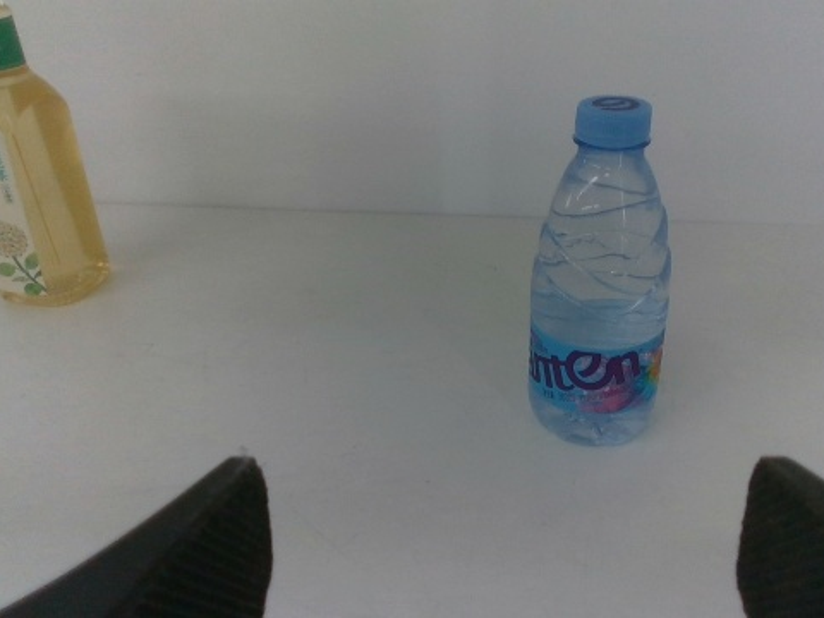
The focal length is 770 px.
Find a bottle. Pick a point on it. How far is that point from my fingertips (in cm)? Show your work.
Where the fingertips would meet: pixel (501, 522), depth ≈ 11.9 cm
Bottle: pixel (605, 254), depth ≈ 33.7 cm
Ahead = object depth − fingertip depth = 33.7 − 11.9 = 21.8 cm
Right of the fingertips ≈ 5.8 cm
Down from the fingertips ≈ -5.7 cm
Total distance = √(ahead² + right² + down²) = √(21.8² + 5.8² + (-5.7)²) = 23.3 cm
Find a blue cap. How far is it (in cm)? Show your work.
Position in the image: (611, 117)
Opposite edges: (575, 122), (649, 122)
Size in pixels = 649 − 575 = 74 px
Actual size ≈ 3.0 cm
Distance = focal length × actual size / size in pixels = 770 × 3.0 / 74 = 31.2 cm
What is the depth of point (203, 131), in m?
0.625
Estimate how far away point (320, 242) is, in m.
0.599
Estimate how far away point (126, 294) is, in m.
0.528
